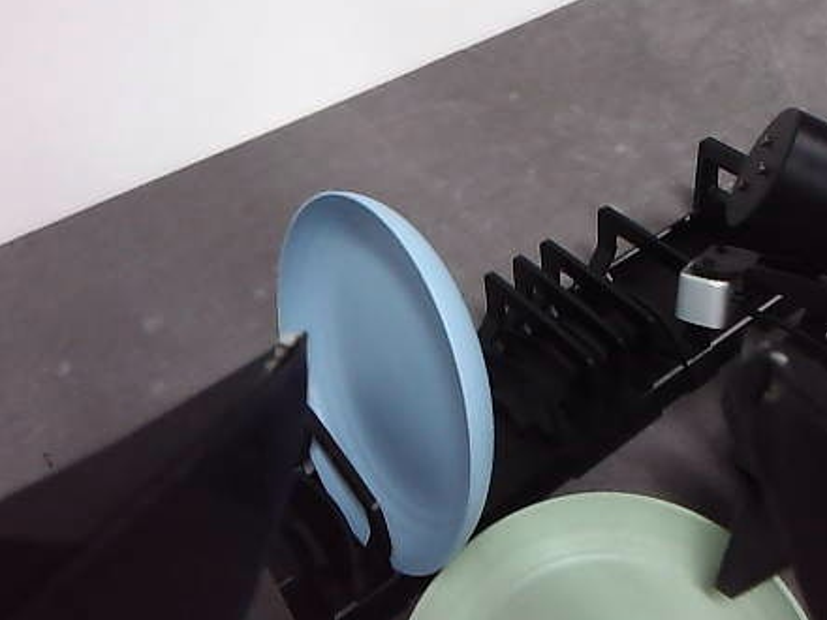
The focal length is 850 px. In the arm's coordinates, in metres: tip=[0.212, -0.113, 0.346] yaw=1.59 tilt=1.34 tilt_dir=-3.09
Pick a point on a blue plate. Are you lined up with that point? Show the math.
Blue plate: pixel (386, 376)
Spot straight below the gripper: below the picture
Error right in the picture ≈ -0.111 m
Error up in the picture ≈ 0.253 m
Picture right, in the arm's axes = (cos(yaw), sin(yaw)) = (cos(1.59), sin(1.59)) = (-0.019, 1.000)
Picture up, in the arm's axes = (-sin(yaw), cos(yaw)) = (-1.000, -0.019)
Move = error right · picture right + error up · picture up = -0.111 · (-0.019, 1.000) + 0.253 · (-1.000, -0.019) = (-0.251, -0.116) m
Goal = tip + move = (0.212, -0.113) + (-0.251, -0.116) = (-0.039, -0.229) m
Distance to move = √((-0.251)² + (-0.116)²) = 0.277 m
Lined up (within 0.02 m)? 0.277 ≥ 0.02, so no
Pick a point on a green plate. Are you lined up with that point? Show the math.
Green plate: pixel (623, 573)
Spot straight below the gripper: below the picture
Error right in the picture ≈ 0.009 m
Error up in the picture ≈ 0.176 m
Picture right, in the arm's axes = (cos(yaw), sin(yaw)) = (cos(1.59), sin(1.59)) = (-0.019, 1.000)
Picture up, in the arm's axes = (-sin(yaw), cos(yaw)) = (-1.000, -0.019)
Move = error right · picture right + error up · picture up = 0.009 · (-0.019, 1.000) + 0.176 · (-1.000, -0.019) = (-0.176, 0.006) m
Goal = tip + move = (0.212, -0.113) + (-0.176, 0.006) = (0.036, -0.107) m
Distance to move = √((-0.176)² + 0.006²) = 0.176 m
Lined up (within 0.02 m)? 0.176 ≥ 0.02, so no
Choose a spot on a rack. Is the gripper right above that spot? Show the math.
Rack: pixel (568, 322)
Spot straight below the gripper: below the picture
Error right in the picture ≈ -0.008 m
Error up in the picture ≈ 0.298 m
Picture right, in the arm's axes = (cos(yaw), sin(yaw)) = (cos(1.59), sin(1.59)) = (-0.019, 1.000)
Picture up, in the arm's axes = (-sin(yaw), cos(yaw)) = (-1.000, -0.019)
Move = error right · picture right + error up · picture up = -0.008 · (-0.019, 1.000) + 0.298 · (-1.000, -0.019) = (-0.298, -0.014) m
Goal = tip + move = (0.212, -0.113) + (-0.298, -0.014) = (-0.086, -0.127) m
Distance to move = √((-0.298)² + (-0.014)²) = 0.298 m
Lined up (within 0.02 m)? 0.298 ≥ 0.02, so no
